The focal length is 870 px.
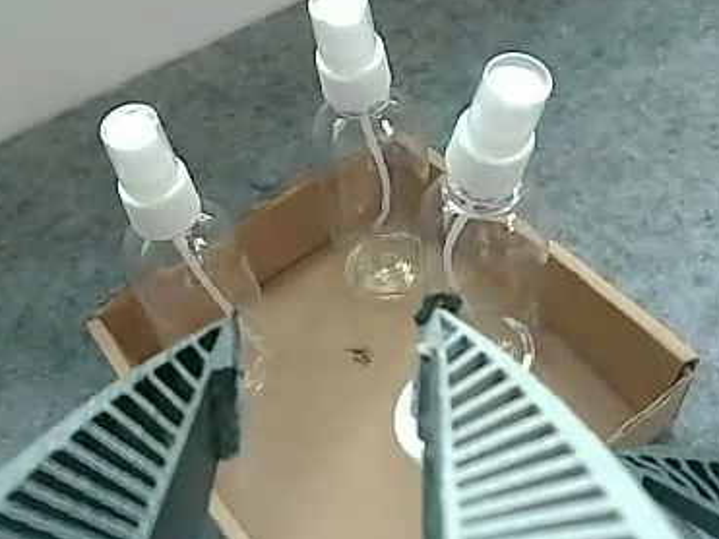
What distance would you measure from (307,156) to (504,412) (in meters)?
0.323

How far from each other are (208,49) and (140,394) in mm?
400

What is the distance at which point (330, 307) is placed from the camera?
0.369 m

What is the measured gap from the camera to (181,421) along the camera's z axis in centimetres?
11.3

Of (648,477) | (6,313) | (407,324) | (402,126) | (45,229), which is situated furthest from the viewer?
(45,229)

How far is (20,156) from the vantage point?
450 mm

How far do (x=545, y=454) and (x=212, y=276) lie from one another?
0.651 ft

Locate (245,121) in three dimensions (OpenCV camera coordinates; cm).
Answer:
(-5.9, -7.7, 44.6)

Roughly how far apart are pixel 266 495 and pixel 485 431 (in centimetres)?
22.5

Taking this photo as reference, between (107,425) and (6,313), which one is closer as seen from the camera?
(107,425)

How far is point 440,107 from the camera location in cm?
43.6

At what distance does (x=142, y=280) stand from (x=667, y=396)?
171 millimetres

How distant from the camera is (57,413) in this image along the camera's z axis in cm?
35.2

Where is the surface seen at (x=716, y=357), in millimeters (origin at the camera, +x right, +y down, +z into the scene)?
(129, 31, 340)

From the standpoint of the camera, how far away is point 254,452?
33.2 cm

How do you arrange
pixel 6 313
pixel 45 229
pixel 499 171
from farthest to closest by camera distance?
pixel 45 229, pixel 6 313, pixel 499 171

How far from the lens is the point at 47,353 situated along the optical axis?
14.57 inches

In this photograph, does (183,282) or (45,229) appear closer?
(183,282)

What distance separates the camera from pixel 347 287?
374 mm

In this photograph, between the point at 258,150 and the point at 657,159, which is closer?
the point at 657,159

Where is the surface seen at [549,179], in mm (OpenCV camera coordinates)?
(84, -40, 400)

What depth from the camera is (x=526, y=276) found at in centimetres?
29.8

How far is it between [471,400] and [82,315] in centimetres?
29.9
